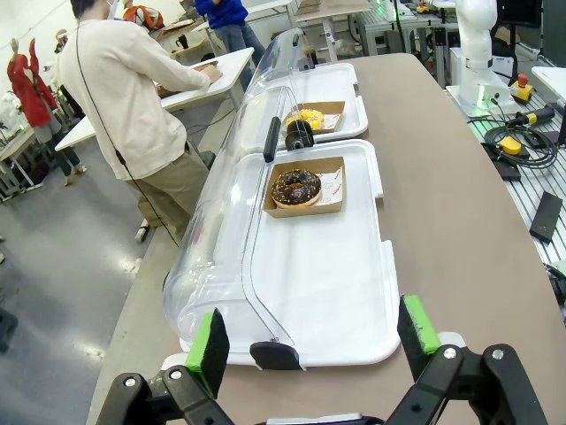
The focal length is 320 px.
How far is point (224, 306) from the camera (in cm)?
30.7
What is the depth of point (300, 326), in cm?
42.1
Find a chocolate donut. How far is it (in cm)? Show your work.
Pixel: (295, 189)
Edges: (272, 189), (320, 189)
Apparent span = 320 - 272 = 48 px
Physical span ≈ 8.8 cm
Distance = focal length * physical span / apparent span = 320 * 8.8 / 48 = 58.7 cm
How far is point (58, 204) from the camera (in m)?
2.848
